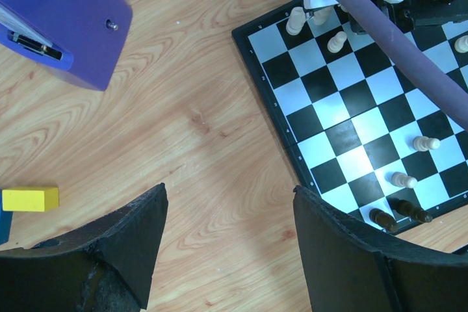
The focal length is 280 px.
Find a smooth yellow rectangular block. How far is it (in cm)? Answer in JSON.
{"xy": [37, 199], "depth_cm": 31.8}
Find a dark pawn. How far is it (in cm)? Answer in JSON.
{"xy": [379, 217], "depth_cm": 29.8}
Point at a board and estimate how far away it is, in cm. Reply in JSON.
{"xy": [350, 113], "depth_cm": 30.7}
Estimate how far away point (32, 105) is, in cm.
33.7
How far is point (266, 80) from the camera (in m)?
0.31
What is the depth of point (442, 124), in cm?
30.3
